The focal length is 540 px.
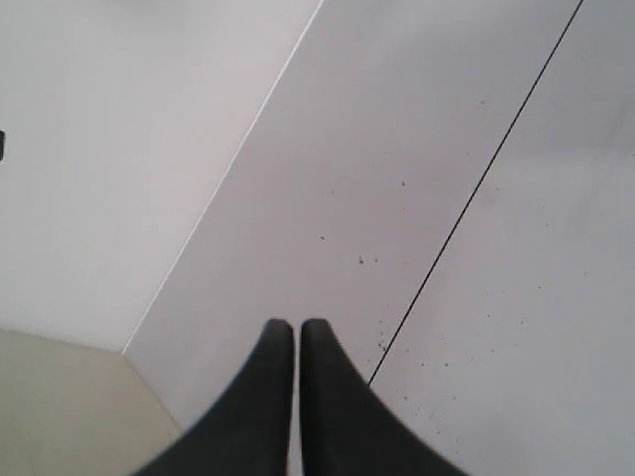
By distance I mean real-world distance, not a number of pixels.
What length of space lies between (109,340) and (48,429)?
29.9 cm

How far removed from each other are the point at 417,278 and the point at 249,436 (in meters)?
0.628

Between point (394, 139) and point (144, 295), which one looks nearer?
point (394, 139)

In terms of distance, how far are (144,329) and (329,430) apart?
1006 millimetres

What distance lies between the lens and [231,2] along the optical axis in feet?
2.768

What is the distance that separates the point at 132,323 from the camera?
1027mm

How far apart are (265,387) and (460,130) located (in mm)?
652

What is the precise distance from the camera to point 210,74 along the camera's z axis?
2.888 feet

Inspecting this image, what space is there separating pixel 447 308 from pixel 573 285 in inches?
5.53

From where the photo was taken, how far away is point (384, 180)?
748 mm

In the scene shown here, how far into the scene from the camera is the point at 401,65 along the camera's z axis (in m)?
0.772

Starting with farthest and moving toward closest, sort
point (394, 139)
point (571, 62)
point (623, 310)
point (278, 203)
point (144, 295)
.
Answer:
point (144, 295) > point (278, 203) > point (394, 139) > point (571, 62) > point (623, 310)

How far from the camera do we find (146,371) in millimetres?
989

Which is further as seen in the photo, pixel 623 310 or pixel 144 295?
pixel 144 295

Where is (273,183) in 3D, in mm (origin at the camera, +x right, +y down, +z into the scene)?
(-73, -91, 892)

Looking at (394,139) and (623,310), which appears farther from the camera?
(394,139)

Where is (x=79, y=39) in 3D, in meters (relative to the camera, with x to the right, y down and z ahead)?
(-0.333, -0.279, 0.747)

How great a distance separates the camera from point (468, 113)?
0.690 m

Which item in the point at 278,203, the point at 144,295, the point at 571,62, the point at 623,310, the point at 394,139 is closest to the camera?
the point at 623,310

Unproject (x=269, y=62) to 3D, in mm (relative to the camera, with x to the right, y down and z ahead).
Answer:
(-84, -306, 928)

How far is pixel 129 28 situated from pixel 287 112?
0.275 metres

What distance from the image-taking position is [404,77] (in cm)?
76.4

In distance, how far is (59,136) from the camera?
2.600 ft
